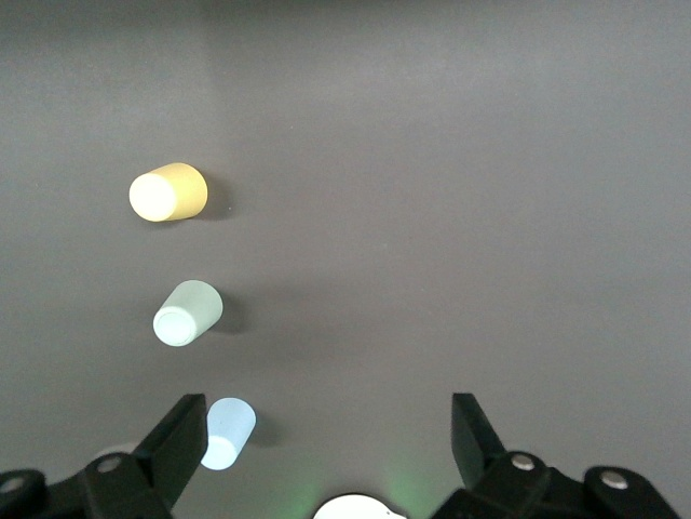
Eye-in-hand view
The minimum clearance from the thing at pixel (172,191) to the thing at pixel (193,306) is 98 mm.
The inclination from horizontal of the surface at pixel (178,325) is 6°.
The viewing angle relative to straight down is 15°.
